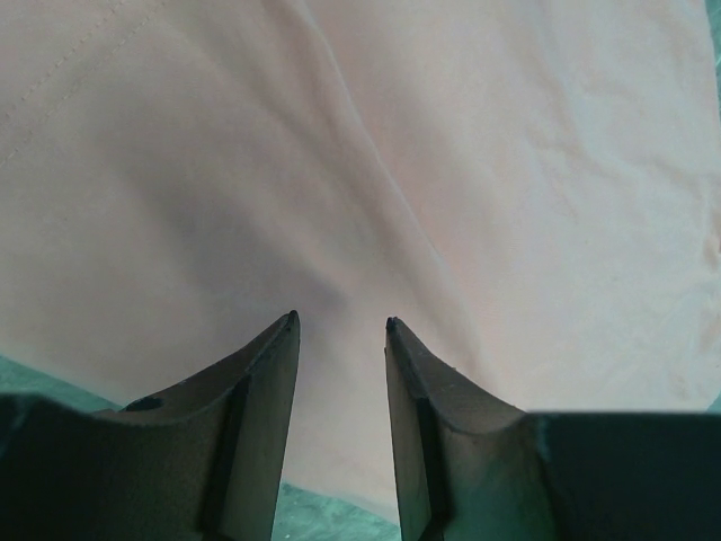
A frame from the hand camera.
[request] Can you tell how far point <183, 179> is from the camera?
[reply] about 14.5 centimetres
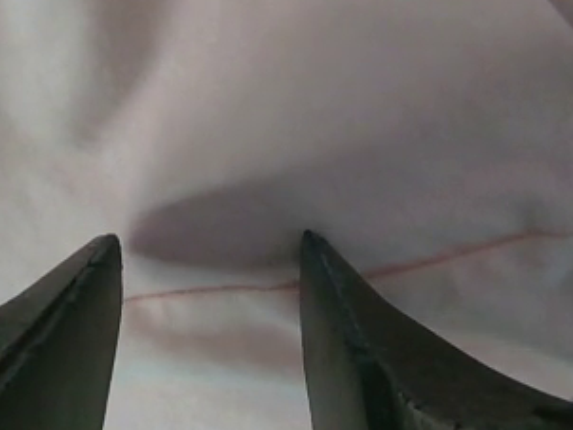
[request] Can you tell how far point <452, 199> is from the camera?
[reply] about 14.1 centimetres
